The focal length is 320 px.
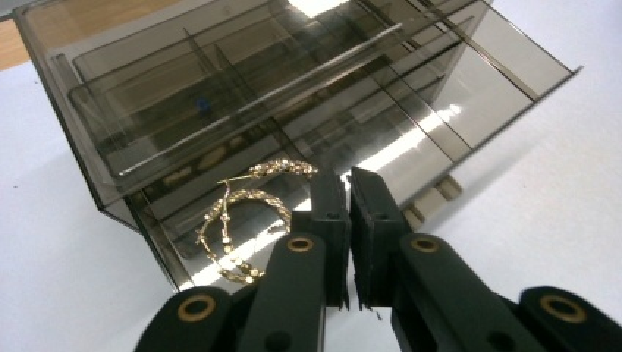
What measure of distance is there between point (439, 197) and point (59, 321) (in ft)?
0.772

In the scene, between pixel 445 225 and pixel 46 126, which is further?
pixel 46 126

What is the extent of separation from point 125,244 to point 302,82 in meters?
0.167

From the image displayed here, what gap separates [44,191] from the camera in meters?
0.230

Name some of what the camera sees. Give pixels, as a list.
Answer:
- clear divided organizer box (294, 94)

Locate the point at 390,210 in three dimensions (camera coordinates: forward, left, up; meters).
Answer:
(0.081, -0.020, -0.009)

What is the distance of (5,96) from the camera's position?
10.38 inches

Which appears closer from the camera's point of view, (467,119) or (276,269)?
(276,269)

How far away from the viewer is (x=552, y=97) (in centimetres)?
28.5

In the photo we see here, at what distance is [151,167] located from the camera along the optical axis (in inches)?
5.01

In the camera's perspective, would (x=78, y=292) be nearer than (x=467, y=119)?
Yes

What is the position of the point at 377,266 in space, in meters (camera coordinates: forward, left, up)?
(0.078, -0.016, -0.022)

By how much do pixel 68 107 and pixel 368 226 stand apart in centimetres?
14.3

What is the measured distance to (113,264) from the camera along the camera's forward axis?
21.1 centimetres

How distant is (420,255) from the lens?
6.8cm

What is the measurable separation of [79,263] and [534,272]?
0.310m

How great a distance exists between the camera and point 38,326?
194mm

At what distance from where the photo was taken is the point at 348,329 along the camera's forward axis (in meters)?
0.201
